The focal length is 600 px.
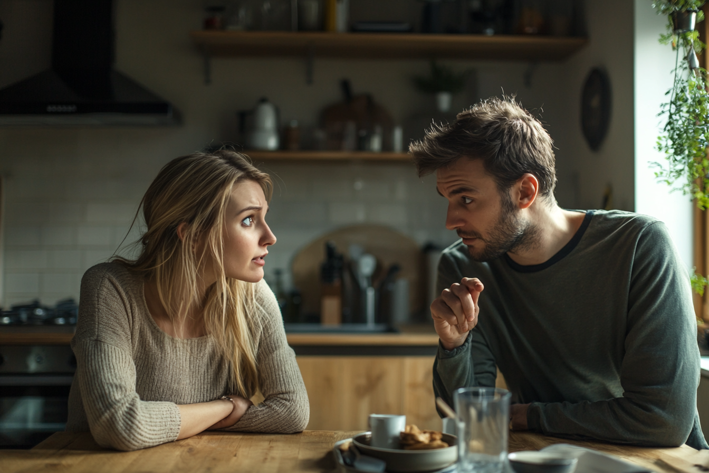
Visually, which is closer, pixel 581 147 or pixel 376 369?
pixel 376 369

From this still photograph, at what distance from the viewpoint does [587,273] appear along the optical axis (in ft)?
4.78

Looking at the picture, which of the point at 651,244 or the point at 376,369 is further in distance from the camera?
the point at 376,369

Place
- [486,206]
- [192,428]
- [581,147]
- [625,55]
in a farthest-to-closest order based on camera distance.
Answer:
[581,147] → [625,55] → [486,206] → [192,428]

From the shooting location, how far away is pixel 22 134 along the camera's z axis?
10.2 feet

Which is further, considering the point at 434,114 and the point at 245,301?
the point at 434,114

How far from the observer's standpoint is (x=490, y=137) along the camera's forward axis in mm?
1448

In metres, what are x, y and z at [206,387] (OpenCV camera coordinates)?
(-0.35, 0.35, 1.40)

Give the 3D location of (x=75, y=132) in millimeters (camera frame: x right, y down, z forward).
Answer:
(-1461, -543, 3127)

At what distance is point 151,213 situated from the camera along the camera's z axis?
1.44 metres

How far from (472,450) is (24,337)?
2197 millimetres

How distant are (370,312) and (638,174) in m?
1.34

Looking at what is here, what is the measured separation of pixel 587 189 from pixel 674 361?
1.77 m

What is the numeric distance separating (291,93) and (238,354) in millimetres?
2068

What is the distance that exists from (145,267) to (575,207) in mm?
2322

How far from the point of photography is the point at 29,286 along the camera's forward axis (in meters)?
3.10

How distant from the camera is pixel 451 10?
126 inches

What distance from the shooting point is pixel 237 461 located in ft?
3.46

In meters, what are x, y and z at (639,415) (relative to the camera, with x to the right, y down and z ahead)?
(0.58, 0.36, 1.22)

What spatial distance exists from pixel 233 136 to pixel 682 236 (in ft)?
7.06

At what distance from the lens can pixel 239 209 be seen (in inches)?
55.7

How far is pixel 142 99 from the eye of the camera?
8.90 ft

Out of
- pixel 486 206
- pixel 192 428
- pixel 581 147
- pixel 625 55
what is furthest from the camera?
pixel 581 147
